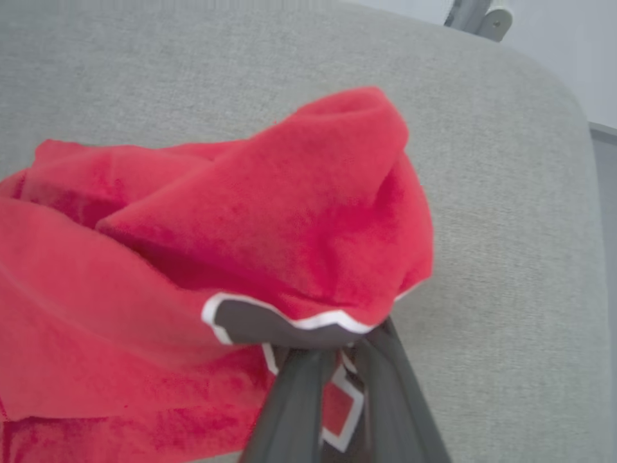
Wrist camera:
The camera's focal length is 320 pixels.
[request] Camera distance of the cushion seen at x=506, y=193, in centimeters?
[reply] 22.3
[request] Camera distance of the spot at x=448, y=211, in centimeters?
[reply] 21.2
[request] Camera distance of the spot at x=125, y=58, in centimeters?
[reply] 23.4
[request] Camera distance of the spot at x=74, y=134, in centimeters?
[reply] 21.0
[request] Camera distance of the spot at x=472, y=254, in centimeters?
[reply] 20.3
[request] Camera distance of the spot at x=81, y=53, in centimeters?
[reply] 23.4
